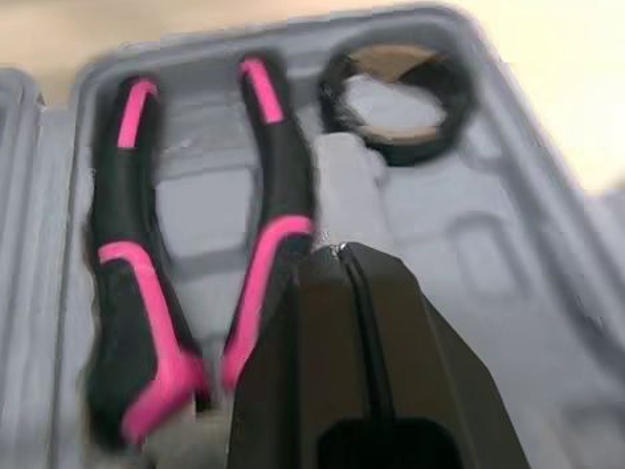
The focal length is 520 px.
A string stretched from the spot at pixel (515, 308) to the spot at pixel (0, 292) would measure 4.8 inches.
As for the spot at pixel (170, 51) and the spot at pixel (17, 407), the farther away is the spot at pixel (170, 51).
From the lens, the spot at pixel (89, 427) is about 4.1 inches away.
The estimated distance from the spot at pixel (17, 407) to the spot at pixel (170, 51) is 4.1 inches.
